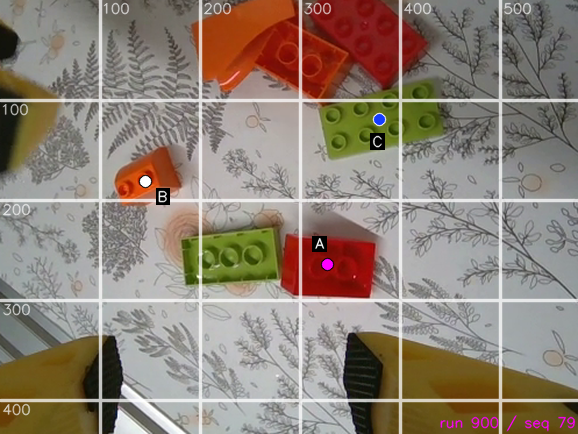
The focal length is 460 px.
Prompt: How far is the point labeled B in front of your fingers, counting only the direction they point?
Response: That'd be 19.7 centimeters.

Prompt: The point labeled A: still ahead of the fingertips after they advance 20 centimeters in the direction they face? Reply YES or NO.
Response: NO

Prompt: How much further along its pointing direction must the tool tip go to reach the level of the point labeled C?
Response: Roughly 17.6 centimeters.

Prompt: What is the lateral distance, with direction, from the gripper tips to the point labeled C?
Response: Roughly 8.6 centimeters to the right for the point labeled C.

